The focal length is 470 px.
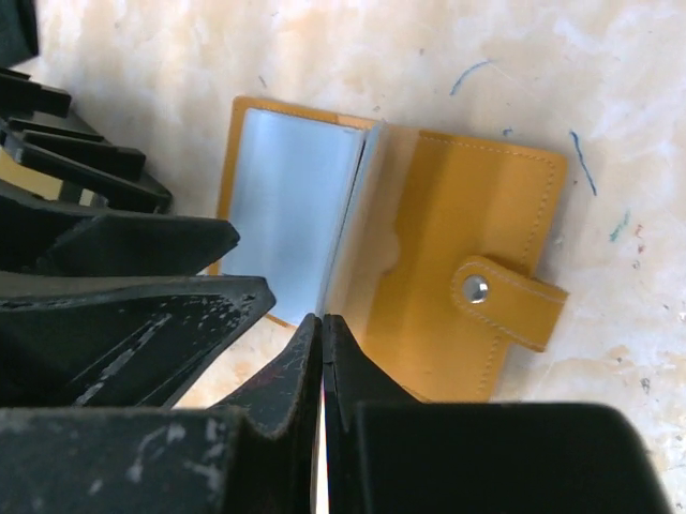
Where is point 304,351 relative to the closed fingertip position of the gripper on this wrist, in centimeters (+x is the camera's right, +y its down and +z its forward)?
(-0.3, 0.0, -4.2)

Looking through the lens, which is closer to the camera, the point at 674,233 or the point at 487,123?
the point at 674,233

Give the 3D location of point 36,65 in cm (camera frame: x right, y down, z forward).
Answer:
(-22.6, -14.1, 33.6)

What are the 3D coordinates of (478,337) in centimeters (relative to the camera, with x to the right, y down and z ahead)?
(5.3, 3.1, 18.0)

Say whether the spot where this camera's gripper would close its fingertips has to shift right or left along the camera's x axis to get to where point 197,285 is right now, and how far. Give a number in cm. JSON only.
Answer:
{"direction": "left", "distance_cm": 4.1}

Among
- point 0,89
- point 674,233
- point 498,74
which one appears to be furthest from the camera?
point 0,89

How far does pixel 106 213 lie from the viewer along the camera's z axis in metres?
0.191

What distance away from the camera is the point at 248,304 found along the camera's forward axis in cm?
15.9

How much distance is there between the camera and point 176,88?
0.264m

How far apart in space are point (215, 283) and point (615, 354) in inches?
5.51

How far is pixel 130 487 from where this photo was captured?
3.0 centimetres

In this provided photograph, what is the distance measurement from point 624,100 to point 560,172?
31 mm

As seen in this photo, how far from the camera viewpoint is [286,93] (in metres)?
0.226

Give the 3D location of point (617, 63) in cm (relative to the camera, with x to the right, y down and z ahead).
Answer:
(9.3, -6.6, 15.7)

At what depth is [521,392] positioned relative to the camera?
0.178m

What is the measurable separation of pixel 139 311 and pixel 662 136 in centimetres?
17.7

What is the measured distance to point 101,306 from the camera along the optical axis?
0.137 m

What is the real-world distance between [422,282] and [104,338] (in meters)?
0.119

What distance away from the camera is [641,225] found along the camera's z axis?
0.512ft

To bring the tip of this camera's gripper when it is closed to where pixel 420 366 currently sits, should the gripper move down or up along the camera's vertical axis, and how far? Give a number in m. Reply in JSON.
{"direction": "down", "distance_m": 0.025}

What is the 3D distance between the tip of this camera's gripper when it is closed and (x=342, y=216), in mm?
69

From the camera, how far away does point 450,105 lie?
0.186 metres

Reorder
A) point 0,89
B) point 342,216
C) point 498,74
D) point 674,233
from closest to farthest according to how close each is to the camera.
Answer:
point 674,233 → point 498,74 → point 342,216 → point 0,89

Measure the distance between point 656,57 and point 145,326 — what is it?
0.187 m

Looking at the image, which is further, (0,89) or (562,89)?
(0,89)

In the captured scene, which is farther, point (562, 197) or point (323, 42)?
point (323, 42)

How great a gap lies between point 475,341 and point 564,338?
0.104 ft
